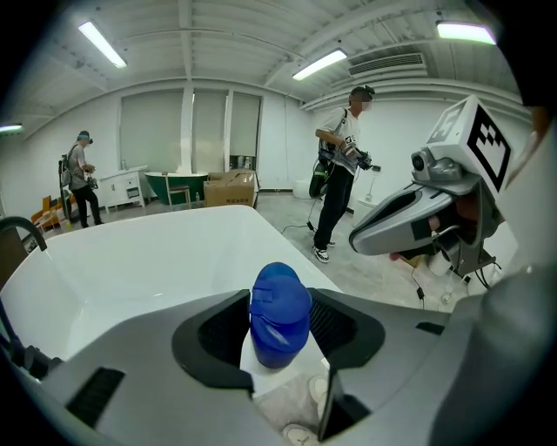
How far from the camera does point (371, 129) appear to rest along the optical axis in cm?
205.6

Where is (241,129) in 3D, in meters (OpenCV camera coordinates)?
(-0.974, -2.439, 2.901)

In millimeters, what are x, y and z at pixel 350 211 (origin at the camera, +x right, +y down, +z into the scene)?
(1685, -292, 2884)

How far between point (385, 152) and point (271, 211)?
2.54m

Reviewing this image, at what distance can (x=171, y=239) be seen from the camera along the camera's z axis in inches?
23.31

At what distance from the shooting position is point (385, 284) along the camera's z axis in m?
1.03

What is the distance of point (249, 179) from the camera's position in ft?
6.67

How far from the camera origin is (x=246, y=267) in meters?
0.67

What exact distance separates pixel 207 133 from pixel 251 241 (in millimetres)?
3403

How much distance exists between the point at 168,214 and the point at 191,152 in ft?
10.11

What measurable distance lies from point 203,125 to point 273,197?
8.324 ft

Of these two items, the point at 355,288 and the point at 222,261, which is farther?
the point at 355,288

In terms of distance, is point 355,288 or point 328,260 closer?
point 355,288

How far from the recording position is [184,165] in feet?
8.45

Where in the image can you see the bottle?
[279,324]

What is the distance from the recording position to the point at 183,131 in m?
2.22

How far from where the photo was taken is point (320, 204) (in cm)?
318.6

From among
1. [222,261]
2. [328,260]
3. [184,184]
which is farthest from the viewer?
[184,184]
